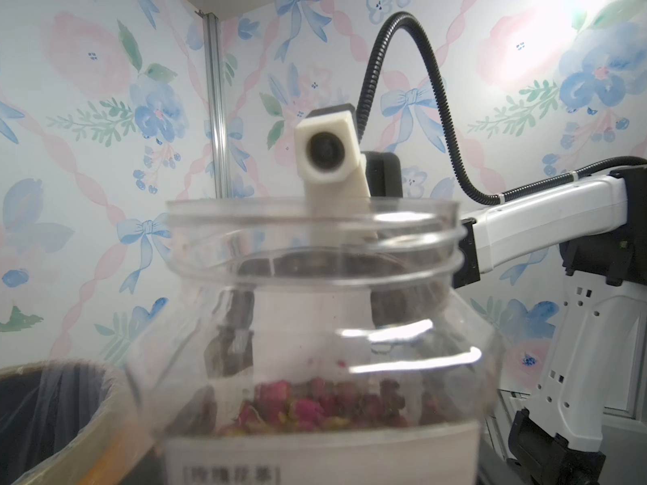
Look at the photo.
Depth of point (423,412) from the viewer in millimetres? Leave out the unit.
=> 68
What distance separates point (483,81) from the camera in millimetres? Leave out the unit.
=> 590
Give me the range from the camera to point (440,16). [millimetres] Leave out the unit.
=> 601
Now find how far point (440,16) is from point (423,412). [millimetres] Leave out the unit.
=> 766
Please determine whether point (226,51) is closer to the camera than point (46,249).
=> Nope
Which of these two is further from the camera: point (211,89), point (567,443)?
=> point (211,89)
